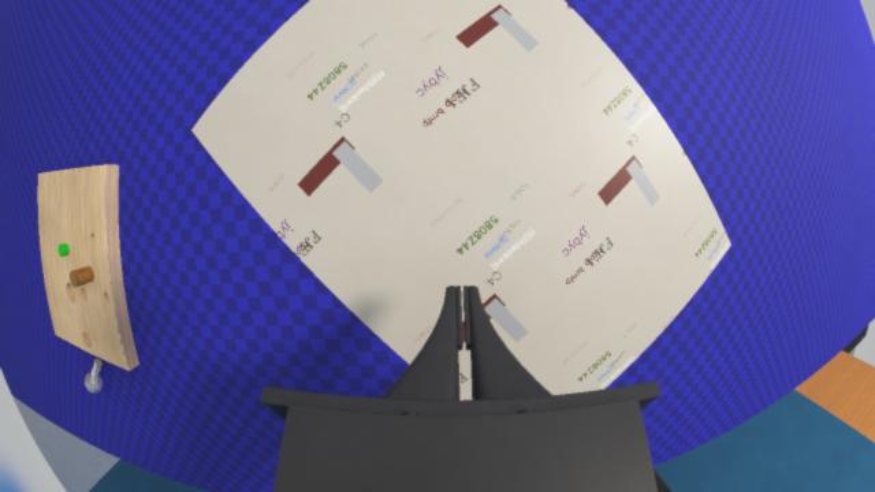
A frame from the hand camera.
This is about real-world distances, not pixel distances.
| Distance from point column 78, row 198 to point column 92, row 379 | 6 in |
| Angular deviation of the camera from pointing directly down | 9 deg |
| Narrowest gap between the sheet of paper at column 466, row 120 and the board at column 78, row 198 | 3 in |
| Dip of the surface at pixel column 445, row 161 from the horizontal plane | 0 deg |
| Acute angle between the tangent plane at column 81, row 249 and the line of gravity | 90 deg |
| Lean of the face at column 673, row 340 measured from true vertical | 90 deg |
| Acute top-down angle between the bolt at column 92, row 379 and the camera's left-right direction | 46 deg |
